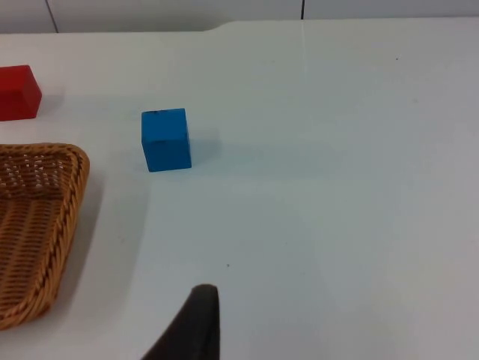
Scanning the image left to right, which of the red cube at pixel (20, 94) or the blue cube at pixel (165, 139) would the arm reach last?
the blue cube
Should a person facing the camera turn left to look at the red cube at pixel (20, 94)?
no
From the viewpoint of someone looking out from the camera, is the blue cube at pixel (165, 139) on their left or right?
left
